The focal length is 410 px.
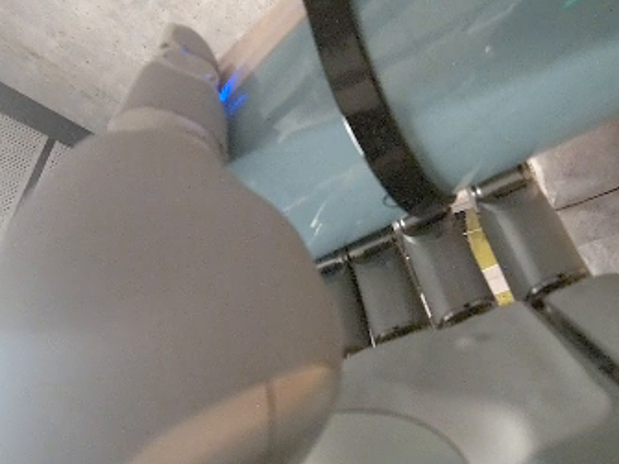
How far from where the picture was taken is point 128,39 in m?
1.064

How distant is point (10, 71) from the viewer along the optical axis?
3.863 ft

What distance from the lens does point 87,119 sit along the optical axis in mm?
1336

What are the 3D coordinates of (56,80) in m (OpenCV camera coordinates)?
(-0.696, -0.388, 1.200)

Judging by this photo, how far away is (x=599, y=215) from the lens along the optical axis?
569mm

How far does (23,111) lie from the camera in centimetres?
124.4

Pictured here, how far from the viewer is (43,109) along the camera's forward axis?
4.228ft

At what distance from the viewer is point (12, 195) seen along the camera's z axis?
115.6 centimetres

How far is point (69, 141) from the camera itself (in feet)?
4.361

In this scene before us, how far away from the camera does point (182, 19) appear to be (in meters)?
0.998
